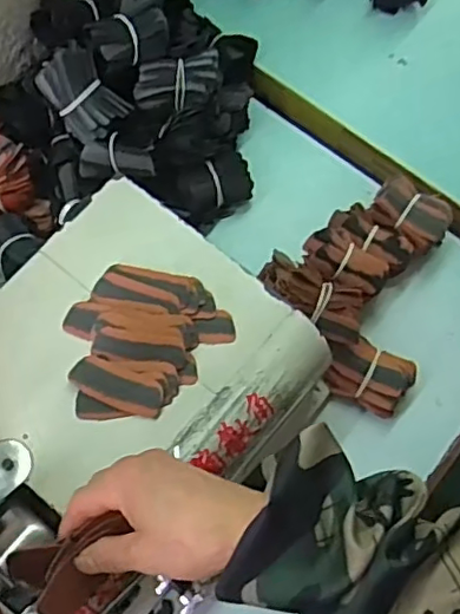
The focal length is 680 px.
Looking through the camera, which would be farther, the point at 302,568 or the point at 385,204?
the point at 385,204

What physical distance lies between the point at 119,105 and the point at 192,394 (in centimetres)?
29.8

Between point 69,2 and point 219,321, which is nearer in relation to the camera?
point 219,321

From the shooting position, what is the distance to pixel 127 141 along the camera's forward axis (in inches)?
24.37

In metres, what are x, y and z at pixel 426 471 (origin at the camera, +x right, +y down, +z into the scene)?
(0.174, 0.147, 0.607)

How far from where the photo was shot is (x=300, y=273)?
1.962 ft

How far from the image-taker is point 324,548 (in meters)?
0.337

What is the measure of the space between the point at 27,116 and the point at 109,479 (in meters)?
0.422

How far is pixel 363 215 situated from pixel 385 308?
0.299 feet

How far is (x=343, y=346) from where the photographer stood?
0.601 meters

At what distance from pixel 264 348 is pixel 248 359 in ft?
0.049

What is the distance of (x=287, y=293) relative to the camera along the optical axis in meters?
0.584

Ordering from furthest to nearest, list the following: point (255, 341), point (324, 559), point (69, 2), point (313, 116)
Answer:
point (313, 116), point (69, 2), point (255, 341), point (324, 559)

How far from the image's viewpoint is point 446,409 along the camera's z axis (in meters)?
0.634

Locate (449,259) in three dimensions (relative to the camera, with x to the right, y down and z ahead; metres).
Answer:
(0.208, -0.043, 0.675)

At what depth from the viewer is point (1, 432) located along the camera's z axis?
0.454 metres

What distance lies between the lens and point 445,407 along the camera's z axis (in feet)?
2.082

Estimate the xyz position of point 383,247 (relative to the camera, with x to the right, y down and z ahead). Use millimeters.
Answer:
(140, -52, 648)

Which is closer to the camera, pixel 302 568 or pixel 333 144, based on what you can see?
pixel 302 568

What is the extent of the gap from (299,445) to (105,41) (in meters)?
0.429

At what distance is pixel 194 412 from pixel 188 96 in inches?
12.64

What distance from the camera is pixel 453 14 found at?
2.511ft

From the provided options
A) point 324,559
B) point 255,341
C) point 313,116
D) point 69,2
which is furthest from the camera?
point 313,116
